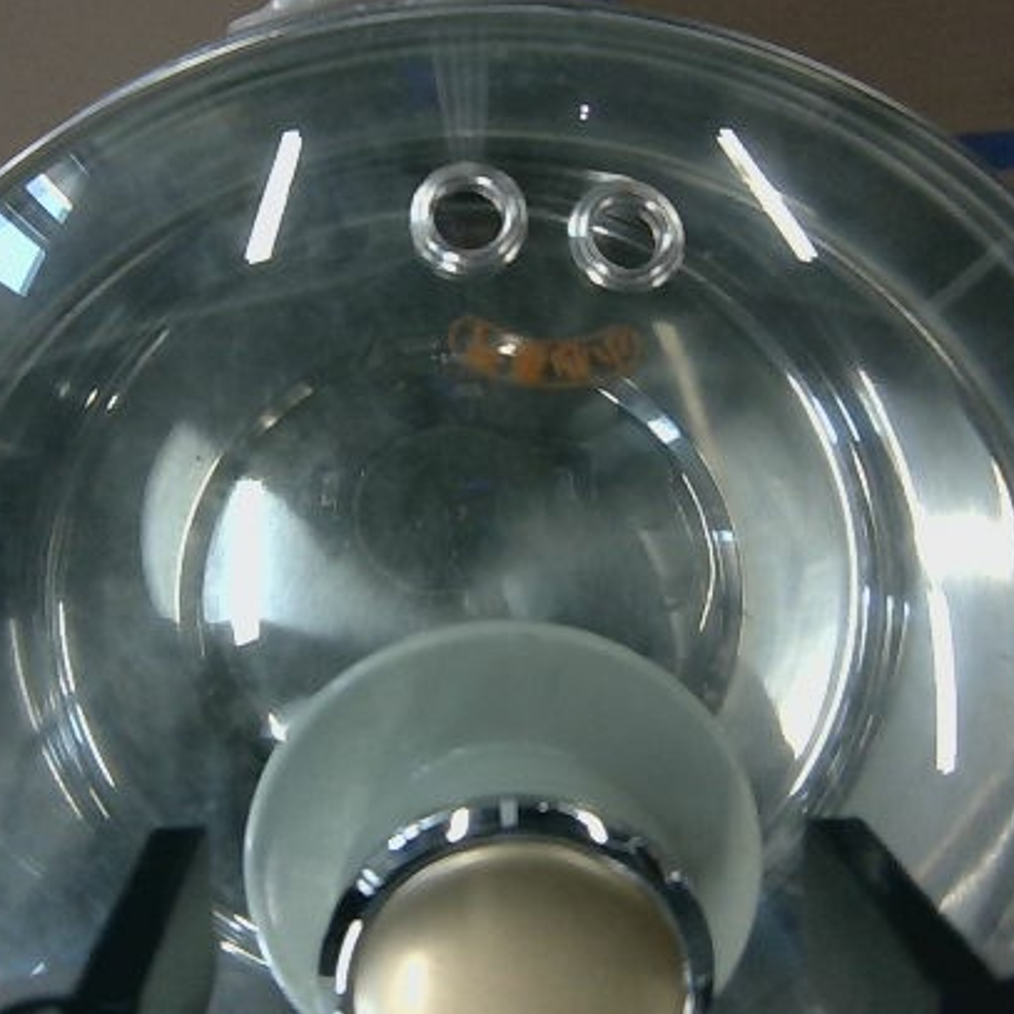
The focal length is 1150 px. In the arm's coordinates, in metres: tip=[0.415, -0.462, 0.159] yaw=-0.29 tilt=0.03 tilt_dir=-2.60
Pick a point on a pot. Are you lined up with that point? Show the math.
Pot: pixel (123, 534)
Spot straight below the gripper: (501, 861)
Error right in the image ≈ -0.073 m
Error up in the image ≈ 0.031 m
Image right, in the arm's axes = (cos(yaw), sin(yaw)) = (cos(-0.29), sin(-0.29)) = (0.958, -0.286)
Image up, in the arm's axes = (-sin(yaw), cos(yaw)) = (0.286, 0.958)
Move = error right * image right + error up * image up = -0.073 * (0.958, -0.286) + 0.031 * (0.286, 0.958) = (-0.061, 0.051) m
New position = tip + move = (0.415, -0.462) + (-0.061, 0.051) = (0.354, -0.411) m
Distance to move = sqrt((-0.061)^2 + 0.051^2) = 0.080 m
Lined up (within 0.02 m)? 0.080 >= 0.02, so no
